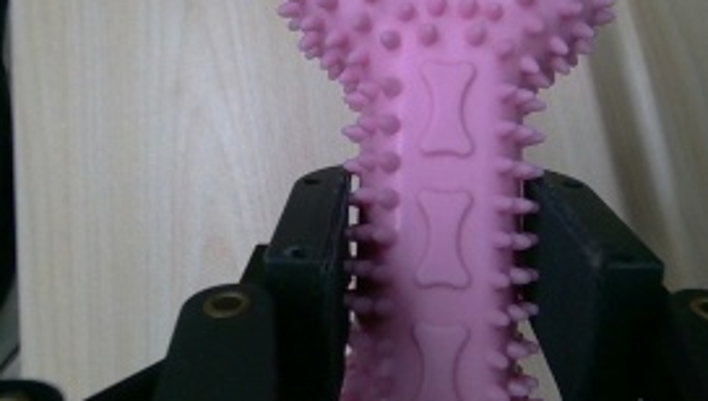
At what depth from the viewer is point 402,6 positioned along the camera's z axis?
0.07 m

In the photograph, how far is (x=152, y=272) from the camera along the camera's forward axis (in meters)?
0.19

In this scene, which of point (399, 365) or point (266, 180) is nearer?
point (399, 365)

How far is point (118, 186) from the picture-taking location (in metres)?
0.20

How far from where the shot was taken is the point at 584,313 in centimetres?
7.0

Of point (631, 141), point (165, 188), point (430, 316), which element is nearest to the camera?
point (430, 316)

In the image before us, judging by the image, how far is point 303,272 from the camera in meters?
0.07

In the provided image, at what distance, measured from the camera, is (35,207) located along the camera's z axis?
0.655 ft

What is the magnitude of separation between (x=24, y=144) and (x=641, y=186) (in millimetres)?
208

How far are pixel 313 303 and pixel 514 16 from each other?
0.151ft

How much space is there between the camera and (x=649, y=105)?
0.17m

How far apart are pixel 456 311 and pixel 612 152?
4.78 inches

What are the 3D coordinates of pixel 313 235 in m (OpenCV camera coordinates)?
(-0.005, 0.004, 0.075)

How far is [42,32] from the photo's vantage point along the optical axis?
20.9cm

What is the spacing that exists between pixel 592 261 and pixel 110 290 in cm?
16.6

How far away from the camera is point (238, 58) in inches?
7.71

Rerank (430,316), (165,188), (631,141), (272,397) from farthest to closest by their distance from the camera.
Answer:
(165,188), (631,141), (430,316), (272,397)

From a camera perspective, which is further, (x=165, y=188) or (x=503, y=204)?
(x=165, y=188)

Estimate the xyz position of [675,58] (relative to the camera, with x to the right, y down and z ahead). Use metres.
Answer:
(0.102, -0.045, 0.171)

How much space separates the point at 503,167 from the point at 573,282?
0.02 meters

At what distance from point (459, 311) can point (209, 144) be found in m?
0.14

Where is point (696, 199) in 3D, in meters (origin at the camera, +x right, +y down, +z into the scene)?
(0.103, 0.000, 0.165)

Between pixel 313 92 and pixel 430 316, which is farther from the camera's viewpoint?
pixel 313 92
